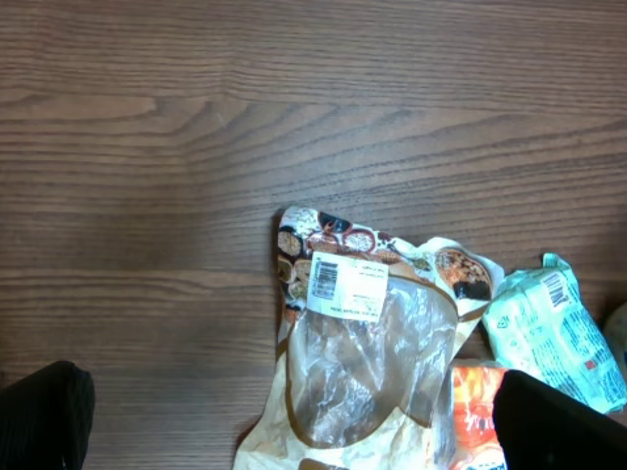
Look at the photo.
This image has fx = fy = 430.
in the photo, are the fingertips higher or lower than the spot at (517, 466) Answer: Higher.
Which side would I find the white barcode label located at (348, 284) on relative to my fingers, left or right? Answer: Right.
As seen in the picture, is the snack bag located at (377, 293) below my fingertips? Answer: No.
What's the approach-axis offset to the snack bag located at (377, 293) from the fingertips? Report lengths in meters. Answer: ~0.156 meters.
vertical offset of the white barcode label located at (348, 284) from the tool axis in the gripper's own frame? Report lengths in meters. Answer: 0.073 meters down.
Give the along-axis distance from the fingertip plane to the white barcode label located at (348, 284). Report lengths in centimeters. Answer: ~15.9 centimeters.
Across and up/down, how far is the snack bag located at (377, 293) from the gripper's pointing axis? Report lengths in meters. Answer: 0.055 meters right; 0.078 meters down.
